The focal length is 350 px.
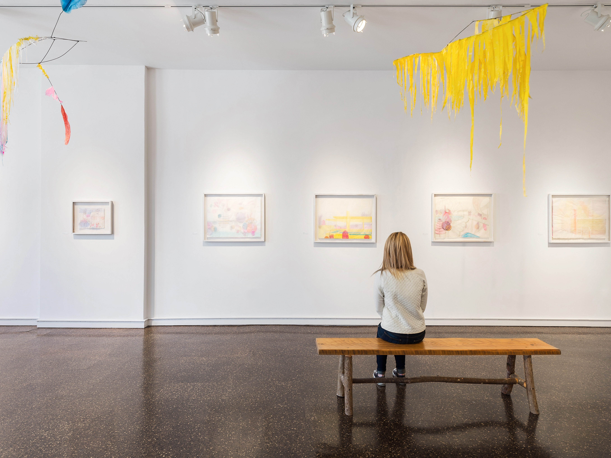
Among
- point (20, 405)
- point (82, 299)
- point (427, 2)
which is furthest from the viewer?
point (82, 299)

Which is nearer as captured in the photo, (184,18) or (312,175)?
(184,18)

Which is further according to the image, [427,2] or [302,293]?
[302,293]

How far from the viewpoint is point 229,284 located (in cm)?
556

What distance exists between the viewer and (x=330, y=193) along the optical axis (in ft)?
18.2

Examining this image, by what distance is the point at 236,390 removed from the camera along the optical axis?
3241 millimetres

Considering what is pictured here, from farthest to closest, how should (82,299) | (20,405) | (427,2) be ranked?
(82,299) → (427,2) → (20,405)

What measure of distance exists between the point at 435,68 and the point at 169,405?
360 cm

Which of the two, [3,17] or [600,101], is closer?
[3,17]

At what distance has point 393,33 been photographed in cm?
454

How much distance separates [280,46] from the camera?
4838mm

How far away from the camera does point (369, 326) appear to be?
5.55m

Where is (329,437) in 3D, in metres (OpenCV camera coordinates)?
(0.17, 1.50, 2.48)

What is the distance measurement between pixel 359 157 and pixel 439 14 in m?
2.14

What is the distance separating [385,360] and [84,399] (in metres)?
2.72

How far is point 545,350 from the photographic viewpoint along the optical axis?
2.78 m

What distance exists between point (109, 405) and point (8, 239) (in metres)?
4.23

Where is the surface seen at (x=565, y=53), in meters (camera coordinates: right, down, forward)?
(3.74, -2.53, 5.00)

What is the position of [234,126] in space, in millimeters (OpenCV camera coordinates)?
(-1135, -1655, 5557)

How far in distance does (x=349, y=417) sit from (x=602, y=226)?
17.5ft

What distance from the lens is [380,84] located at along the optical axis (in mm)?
5588

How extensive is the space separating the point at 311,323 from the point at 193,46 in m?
4.46

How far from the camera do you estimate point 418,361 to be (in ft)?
13.0
